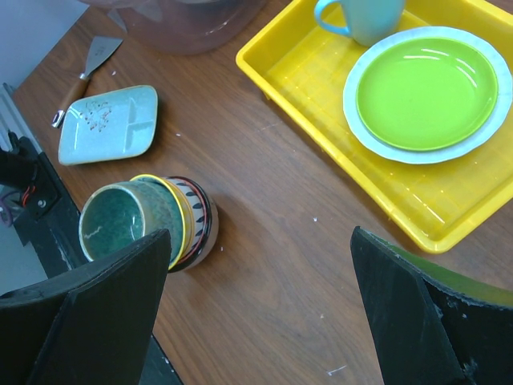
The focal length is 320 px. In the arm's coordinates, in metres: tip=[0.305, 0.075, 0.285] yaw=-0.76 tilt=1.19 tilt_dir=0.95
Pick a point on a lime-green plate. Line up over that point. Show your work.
Lime-green plate: pixel (426, 94)
Spot straight below the gripper: (332, 270)
Error right in the image ≈ 0.130 m
Error up in the image ≈ 0.203 m
Image right, in the arm's axes = (cos(yaw), sin(yaw)) = (cos(-0.76), sin(-0.76)) = (0.725, -0.689)
Image up, in the arm's axes = (-sin(yaw), cos(yaw)) = (0.689, 0.725)
Move = error right * image right + error up * image up = 0.130 * (0.725, -0.689) + 0.203 * (0.689, 0.725) = (0.234, 0.058) m
Target = tip + move = (0.305, 0.075) + (0.234, 0.058) = (0.539, 0.133) m
Distance to move = sqrt(0.234^2 + 0.058^2) = 0.241 m
Lined up to begin with (within 0.02 m)? 0.241 >= 0.02, so no
